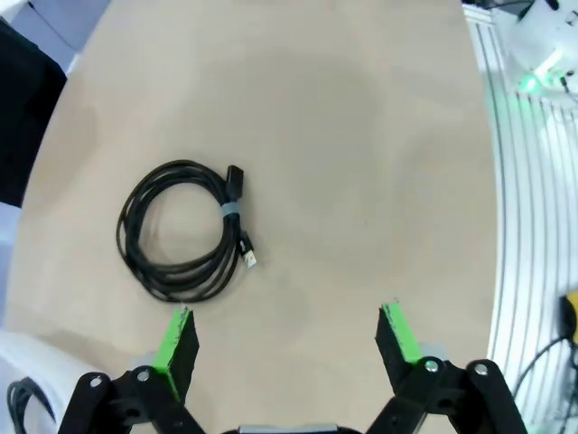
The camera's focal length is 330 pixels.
Next: pixel (129, 21) or pixel (302, 179), which is closer to the camera?
Answer: pixel (302, 179)
Along the viewing direction, how far away is pixel (472, 53) (centimeters)?
Answer: 34.4 cm
How far from the camera would you say pixel (186, 266) is (centimeters)?
Answer: 30.1 cm
How far from the camera would you say pixel (228, 111) is (centimeters)?
Answer: 34.7 cm
Find the distance between pixel (41, 287) and the camera. Answer in centimeters.
Answer: 32.0 cm
Please estimate how far pixel (302, 179) lies from pixel (129, 21). Answer in centimeters.
Answer: 39.8 cm
Depth of pixel (287, 150) from the viewer (centimeters)?
Answer: 32.9 cm
